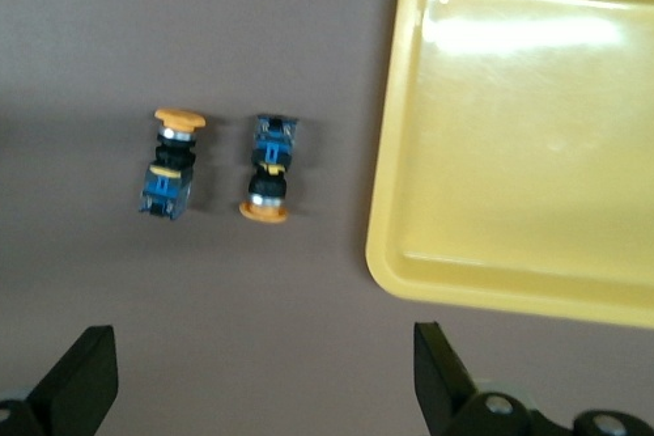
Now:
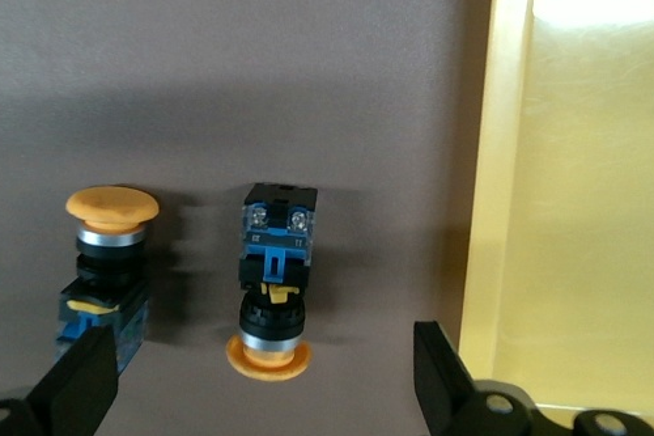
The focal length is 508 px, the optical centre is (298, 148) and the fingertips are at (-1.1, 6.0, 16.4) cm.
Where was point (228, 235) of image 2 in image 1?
[243, 144]
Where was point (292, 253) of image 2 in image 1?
[282, 148]
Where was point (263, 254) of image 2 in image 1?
[266, 147]
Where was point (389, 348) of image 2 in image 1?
[334, 219]
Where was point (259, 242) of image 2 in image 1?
[264, 140]
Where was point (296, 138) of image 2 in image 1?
[287, 88]
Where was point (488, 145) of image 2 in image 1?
[391, 96]
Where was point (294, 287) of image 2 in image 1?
[282, 167]
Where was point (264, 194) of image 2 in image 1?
[268, 116]
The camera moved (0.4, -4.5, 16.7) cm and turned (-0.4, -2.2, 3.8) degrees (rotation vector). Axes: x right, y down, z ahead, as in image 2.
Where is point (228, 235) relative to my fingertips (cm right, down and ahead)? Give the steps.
Same point in image 1: (243, 144)
Lens distortion: small
Corrected for the turn = (243, 144) rotated by (0.4, 2.2, -3.8) degrees = (262, 143)
Shift in y = 143 − 235 = -92 px
Pixels from centre = 143 − 148 = -5 px
Depth = (focal length × move down − pixels from centre × move ahead) / shift = (508 × (-4.5) − (-5) × 16.7) / (-92) = (-2286 − (-83.5)) / (-92) = -2202.5 / (-92) = 23.9 cm
Right of the camera = (x − centre x) × depth / focal length = (228 − 298) × 23.9 / 508 = -3.3 cm
Down from the camera = (y − centre y) × depth / focal length = (235 − 148) × 23.9 / 508 = 4.1 cm
From the fingertips = (right, down, depth) − fingertips = (-3.3, 4.1, 23.9) − (-1.1, 6.0, 16.4) = (-2.2, -1.9, 7.5) cm
Between the fingers? no
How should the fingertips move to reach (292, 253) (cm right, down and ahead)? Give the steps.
Same point in image 1: (282, 148)
Lens distortion: small
Corrected for the turn = (282, 148) rotated by (0.4, 2.2, -3.8) degrees = (301, 145)
Shift in y = 145 − 253 = -108 px
Pixels from centre = 145 − 148 = -3 px
Depth = (focal length × move down − pixels from centre × move ahead) / shift = (508 × (-4.5) − (-3) × 16.7) / (-108) = (-2286 − (-50.1)) / (-108) = -2235.9 / (-108) = 20.7 cm
Right of the camera = (x − centre x) × depth / focal length = (292 − 298) × 20.7 / 508 = -0.2 cm
Down from the camera = (y − centre y) × depth / focal length = (253 − 148) × 20.7 / 508 = 4.3 cm
From the fingertips = (right, down, depth) − fingertips = (-0.2, 4.3, 20.7) − (-1.1, 6.0, 16.4) = (0.9, -1.7, 4.3) cm
Between the fingers? no
